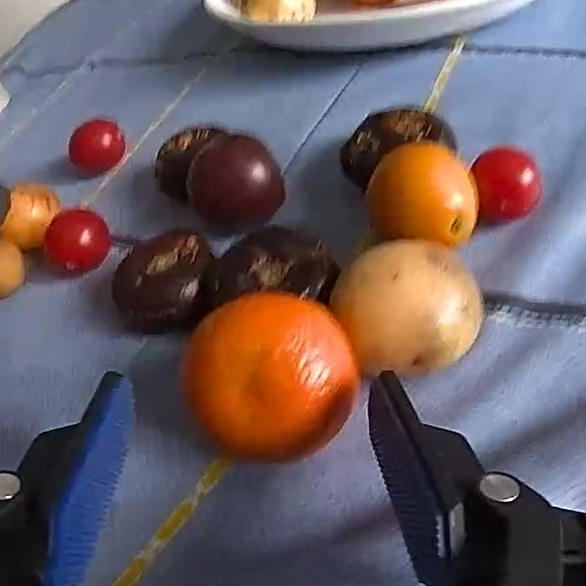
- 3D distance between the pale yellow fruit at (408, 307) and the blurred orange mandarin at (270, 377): 4 cm
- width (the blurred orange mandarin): 4 cm
